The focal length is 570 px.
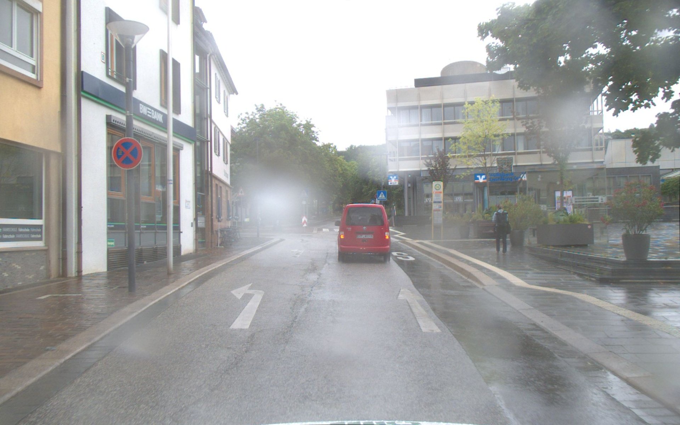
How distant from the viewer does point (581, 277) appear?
13.2m

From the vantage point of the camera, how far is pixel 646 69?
9.25 m

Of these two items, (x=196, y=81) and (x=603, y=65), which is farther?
(x=196, y=81)

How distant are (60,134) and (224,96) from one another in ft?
60.3

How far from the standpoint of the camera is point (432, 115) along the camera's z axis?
67.2m

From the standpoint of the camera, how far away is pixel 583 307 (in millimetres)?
9167

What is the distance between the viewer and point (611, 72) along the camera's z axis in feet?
29.1

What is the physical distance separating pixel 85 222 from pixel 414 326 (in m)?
9.73

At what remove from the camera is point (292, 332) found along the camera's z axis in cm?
737

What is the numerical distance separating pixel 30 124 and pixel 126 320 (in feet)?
21.7

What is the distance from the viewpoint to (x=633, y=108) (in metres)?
9.59

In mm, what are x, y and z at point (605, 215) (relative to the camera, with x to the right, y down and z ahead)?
(6102, 154, 13401)

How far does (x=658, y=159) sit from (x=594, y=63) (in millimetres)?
1994

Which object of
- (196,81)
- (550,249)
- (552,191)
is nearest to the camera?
(550,249)

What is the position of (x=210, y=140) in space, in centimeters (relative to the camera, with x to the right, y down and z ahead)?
(-621, -300, 2624)

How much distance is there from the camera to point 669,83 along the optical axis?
11.2 metres

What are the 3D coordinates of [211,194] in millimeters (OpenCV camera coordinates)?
(-6037, -634, 25683)

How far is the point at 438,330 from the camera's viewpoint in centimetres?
756

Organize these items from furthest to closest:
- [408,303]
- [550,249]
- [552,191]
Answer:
[552,191], [550,249], [408,303]

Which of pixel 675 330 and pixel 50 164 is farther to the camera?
pixel 50 164

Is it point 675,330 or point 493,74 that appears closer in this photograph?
point 675,330

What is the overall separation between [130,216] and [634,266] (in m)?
13.8

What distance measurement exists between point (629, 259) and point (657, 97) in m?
3.81
